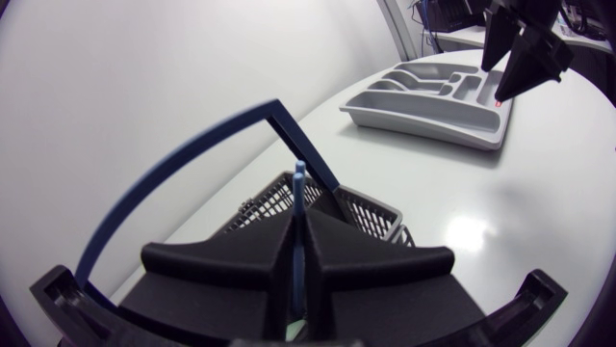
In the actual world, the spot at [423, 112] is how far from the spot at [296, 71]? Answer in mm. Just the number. 461
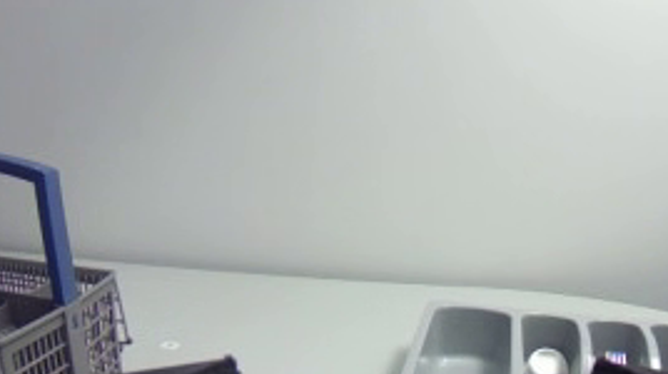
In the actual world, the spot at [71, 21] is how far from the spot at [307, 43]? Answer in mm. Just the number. 397
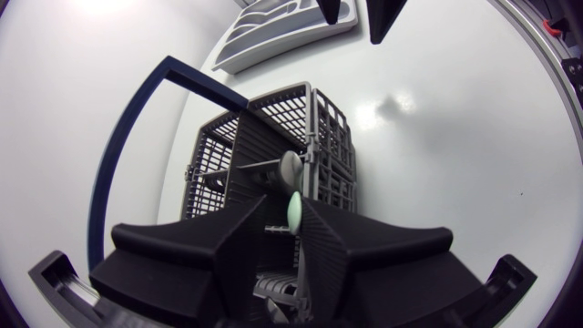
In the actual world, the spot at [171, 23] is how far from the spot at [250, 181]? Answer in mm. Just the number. 842
